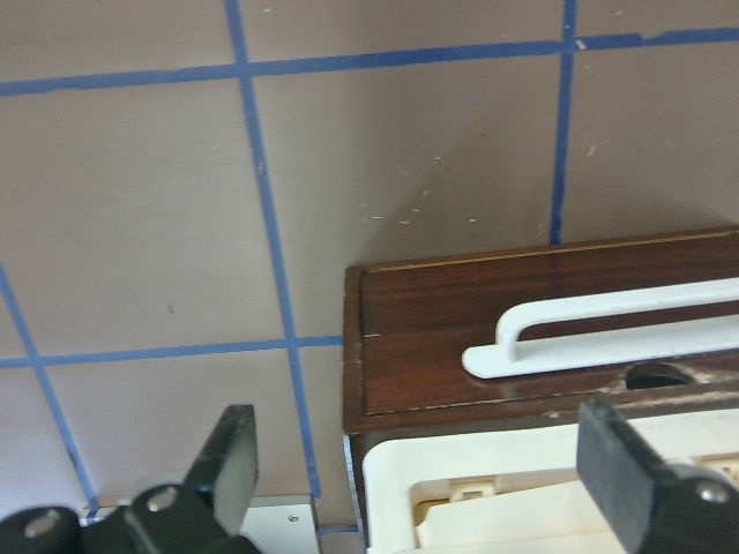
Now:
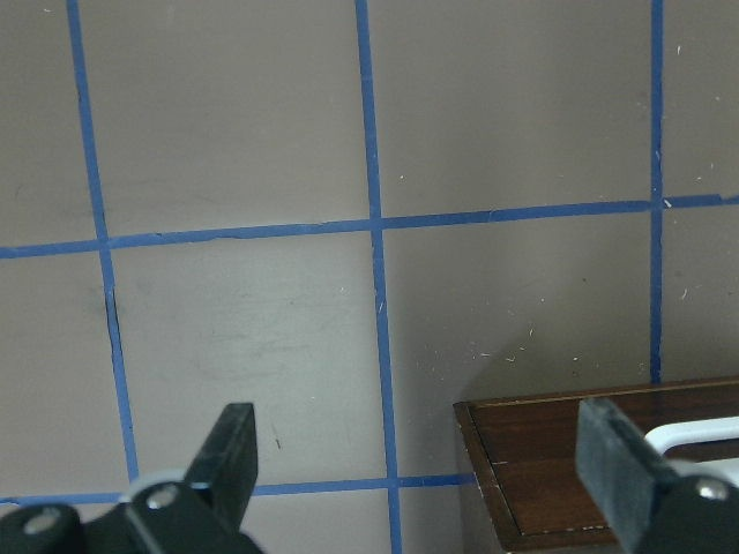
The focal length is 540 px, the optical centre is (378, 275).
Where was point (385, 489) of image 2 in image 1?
[284, 349]
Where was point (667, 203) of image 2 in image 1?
[580, 44]
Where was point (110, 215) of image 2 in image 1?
out of view
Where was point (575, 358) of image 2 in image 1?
[472, 219]
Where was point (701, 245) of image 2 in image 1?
[614, 94]
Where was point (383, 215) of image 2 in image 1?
[250, 59]
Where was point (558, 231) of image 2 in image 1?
[457, 78]
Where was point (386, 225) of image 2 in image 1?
[254, 72]
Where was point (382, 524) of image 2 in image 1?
[282, 379]
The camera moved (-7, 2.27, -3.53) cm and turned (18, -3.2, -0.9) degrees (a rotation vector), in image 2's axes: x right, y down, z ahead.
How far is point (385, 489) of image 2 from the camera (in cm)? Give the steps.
Same point in image 1: (284, 349)
Lens distortion: small
With the camera's turn undone = (284, 349) rotated by (-18, 3.2, 0.9) degrees = (305, 533)
Parallax in x = 305 - 385 = -80 px
Pixels from centre = 305 - 378 = -73 px
Depth = (focal length * move right - pixels from centre * move ahead) / parallax = (540 * (-7) - (-73) * (-3.53)) / (-80) = (-3780 - 257.69) / (-80) = -4037.69 / (-80) = 50.5 cm
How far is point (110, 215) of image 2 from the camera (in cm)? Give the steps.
Same point in image 1: out of view, so can't triangulate
Estimated depth: about 46.7 cm
